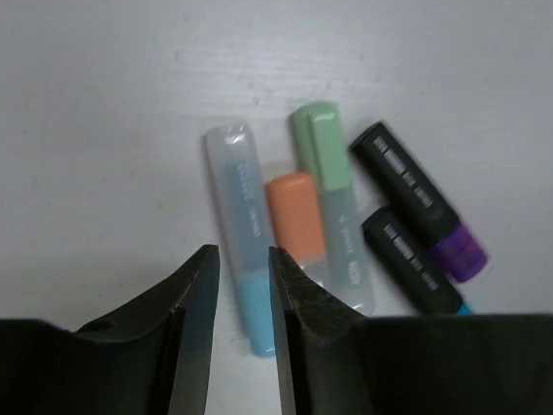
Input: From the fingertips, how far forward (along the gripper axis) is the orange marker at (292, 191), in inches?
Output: 1.8
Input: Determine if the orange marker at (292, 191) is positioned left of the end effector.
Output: no
